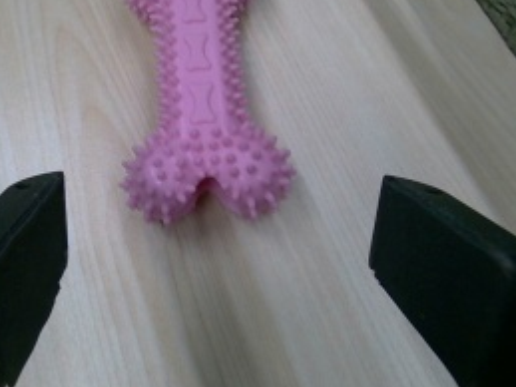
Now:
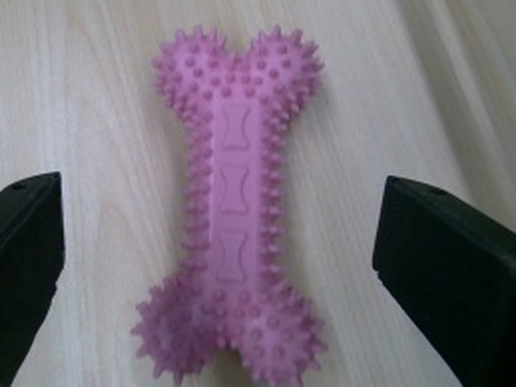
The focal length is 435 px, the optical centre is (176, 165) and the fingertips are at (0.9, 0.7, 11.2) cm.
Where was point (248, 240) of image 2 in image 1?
[214, 88]
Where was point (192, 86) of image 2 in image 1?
out of view
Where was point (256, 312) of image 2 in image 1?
[228, 141]
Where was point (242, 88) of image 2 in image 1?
out of view
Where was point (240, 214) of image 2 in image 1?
[204, 69]
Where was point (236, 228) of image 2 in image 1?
[202, 80]
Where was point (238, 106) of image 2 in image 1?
out of view
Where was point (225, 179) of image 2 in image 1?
[188, 44]
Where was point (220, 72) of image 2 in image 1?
out of view
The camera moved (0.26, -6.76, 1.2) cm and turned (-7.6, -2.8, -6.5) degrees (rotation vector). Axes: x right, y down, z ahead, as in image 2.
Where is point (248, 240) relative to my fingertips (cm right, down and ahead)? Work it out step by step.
In image 1: (214, 88)
Lens distortion: small
Without the rotation = (214, 88) rotated by (7.6, 2.8, 6.5) degrees = (249, 32)
Disparity in y = 32 - 240 = -208 px
Pixels from centre = 32 - 165 = -133 px
Depth = (focal length * move down - pixels from centre * move ahead) / disparity = (435 * (-6.76) - (-133) * 1.2) / (-208) = (-2940.6 - (-159.6)) / (-208) = -2781 / (-208) = 13.4 cm
Right of the camera = (x - centre x) * depth / focal length = (248 - 176) * 13.4 / 435 = 2.2 cm
Down from the camera = (y - centre y) * depth / focal length = (240 - 165) * 13.4 / 435 = 2.3 cm
From the fingertips = (right, down, depth) - fingertips = (2.2, 2.3, 13.4) - (0.9, 0.7, 11.2) = (1.3, 1.6, 2.2) cm
Between the fingers? no
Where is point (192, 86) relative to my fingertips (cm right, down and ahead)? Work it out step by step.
In image 1: out of view, so can't triangulate
Depth by eye ~ 14.7 cm
Right of the camera = (x - centre x) * depth / focal length = (192 - 176) * 14.7 / 435 = 0.5 cm
Down from the camera = (y - centre y) * depth / focal length = (86 - 165) * 14.7 / 435 = -2.7 cm
From the fingertips = (right, down, depth) - fingertips = (0.5, -2.7, 14.7) - (0.9, 0.7, 11.2) = (-0.4, -3.4, 3.5) cm
Between the fingers? no
